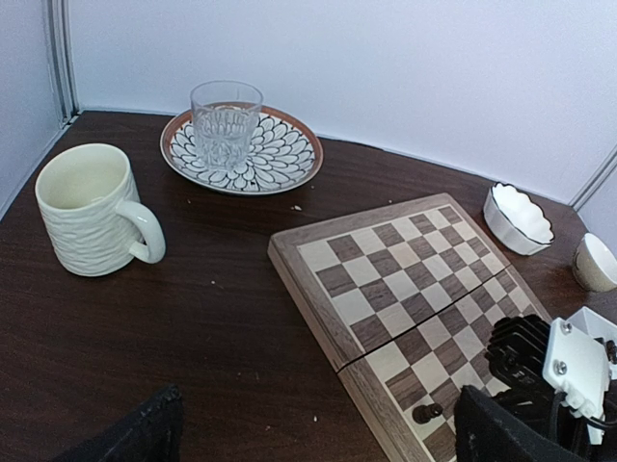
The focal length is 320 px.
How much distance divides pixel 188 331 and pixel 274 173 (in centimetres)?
22.5

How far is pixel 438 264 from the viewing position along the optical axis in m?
0.350

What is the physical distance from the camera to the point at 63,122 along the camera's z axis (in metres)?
0.400

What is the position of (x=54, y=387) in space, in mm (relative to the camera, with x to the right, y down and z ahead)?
(-211, 117, 183)

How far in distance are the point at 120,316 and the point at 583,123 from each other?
2.866ft

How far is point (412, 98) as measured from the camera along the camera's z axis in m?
0.494

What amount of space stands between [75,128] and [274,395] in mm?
465

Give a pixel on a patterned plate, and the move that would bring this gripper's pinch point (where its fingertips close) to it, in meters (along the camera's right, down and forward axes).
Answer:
(275, 154), offset (-0.059, -0.170, 0.335)

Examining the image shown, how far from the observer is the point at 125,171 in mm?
237

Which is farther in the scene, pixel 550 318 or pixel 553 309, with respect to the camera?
pixel 553 309

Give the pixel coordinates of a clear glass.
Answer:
(226,123)

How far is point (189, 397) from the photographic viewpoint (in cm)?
21.8

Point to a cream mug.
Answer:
(92, 207)

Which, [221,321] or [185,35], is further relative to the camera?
[185,35]

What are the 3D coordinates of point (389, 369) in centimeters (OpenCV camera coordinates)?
(6.0, 10.7, 25.3)

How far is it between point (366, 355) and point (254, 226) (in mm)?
181

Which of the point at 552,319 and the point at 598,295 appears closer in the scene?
the point at 552,319

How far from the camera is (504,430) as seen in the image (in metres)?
0.063

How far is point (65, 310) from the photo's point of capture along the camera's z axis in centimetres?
22.6

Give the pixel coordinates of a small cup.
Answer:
(596, 262)

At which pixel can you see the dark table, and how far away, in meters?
[145,327], 0.243 meters

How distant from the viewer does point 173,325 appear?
0.253 metres

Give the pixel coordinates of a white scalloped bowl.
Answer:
(518,217)
